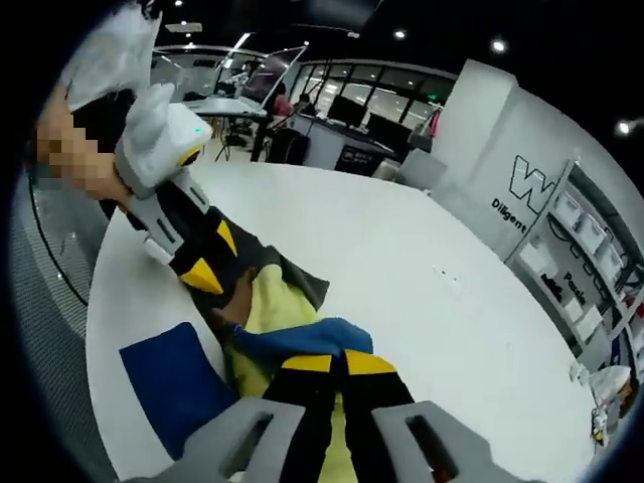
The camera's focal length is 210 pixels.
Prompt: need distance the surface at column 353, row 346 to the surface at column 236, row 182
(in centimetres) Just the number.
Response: 40.5

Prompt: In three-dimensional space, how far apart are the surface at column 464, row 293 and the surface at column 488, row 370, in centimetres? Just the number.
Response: 18.5

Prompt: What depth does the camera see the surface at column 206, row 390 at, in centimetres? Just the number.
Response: 12.1

